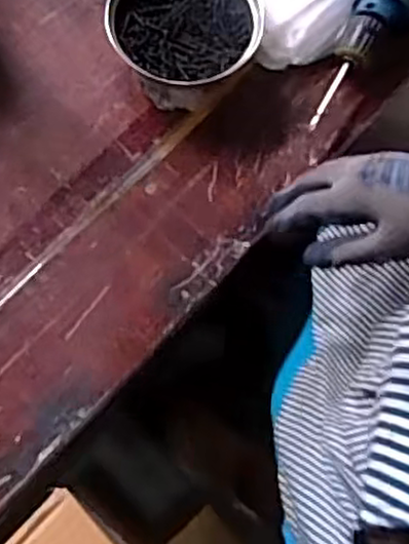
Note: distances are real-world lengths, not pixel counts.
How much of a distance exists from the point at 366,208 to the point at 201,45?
263 mm

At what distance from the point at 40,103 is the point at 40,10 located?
11.2 cm

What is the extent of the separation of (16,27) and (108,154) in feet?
0.579

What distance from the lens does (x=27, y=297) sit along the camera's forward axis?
659 millimetres

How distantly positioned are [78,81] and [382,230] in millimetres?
347

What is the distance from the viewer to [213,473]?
1.281m

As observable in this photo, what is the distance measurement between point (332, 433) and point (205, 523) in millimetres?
419

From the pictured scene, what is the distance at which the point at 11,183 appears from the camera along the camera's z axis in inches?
26.85

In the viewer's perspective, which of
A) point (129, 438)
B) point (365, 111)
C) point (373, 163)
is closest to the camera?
point (373, 163)

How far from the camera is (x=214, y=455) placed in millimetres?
1262

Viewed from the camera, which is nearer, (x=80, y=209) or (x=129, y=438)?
(x=80, y=209)

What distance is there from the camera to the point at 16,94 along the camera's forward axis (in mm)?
705

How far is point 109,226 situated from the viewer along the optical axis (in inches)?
27.02

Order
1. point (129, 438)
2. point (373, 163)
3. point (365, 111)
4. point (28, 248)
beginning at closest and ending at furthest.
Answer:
point (373, 163)
point (28, 248)
point (365, 111)
point (129, 438)

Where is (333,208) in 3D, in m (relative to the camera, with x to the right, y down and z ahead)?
(0.096, -0.050, 0.566)

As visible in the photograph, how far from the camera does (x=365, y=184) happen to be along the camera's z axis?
0.549 metres

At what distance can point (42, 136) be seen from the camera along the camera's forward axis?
696 millimetres

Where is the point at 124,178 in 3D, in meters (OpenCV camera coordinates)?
(-0.078, -0.092, 0.699)

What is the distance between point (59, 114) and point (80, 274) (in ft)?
0.546

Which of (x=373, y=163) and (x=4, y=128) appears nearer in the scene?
(x=373, y=163)

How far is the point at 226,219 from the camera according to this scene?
2.314 feet

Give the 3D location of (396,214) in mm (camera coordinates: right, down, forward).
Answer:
(135, -44, 537)

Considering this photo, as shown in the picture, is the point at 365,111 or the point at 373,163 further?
the point at 365,111
